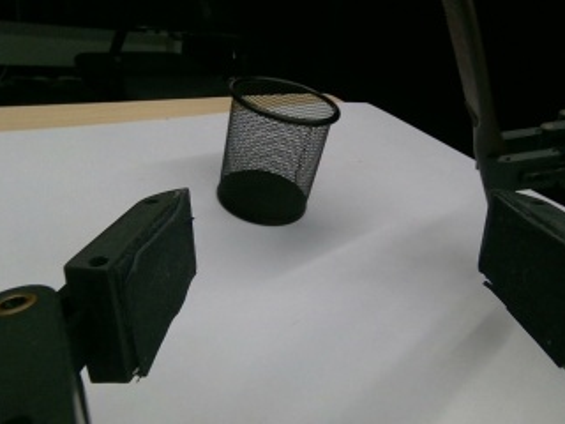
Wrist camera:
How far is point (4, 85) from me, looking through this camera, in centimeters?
Point (4, 85) has a depth from the camera of 177.3 centimeters.
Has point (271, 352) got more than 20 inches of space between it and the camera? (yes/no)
No.
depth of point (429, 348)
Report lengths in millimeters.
Point (429, 348) has a depth from the camera of 255 millimeters.
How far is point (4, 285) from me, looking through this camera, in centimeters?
The range from the camera to point (4, 285) is 23.2 centimeters.
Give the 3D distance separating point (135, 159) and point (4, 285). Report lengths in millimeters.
The real-world distance between point (135, 159) and point (4, 285) is approximately 166 millimeters.
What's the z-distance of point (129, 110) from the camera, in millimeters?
Point (129, 110) lies at roughly 501 millimeters from the camera.
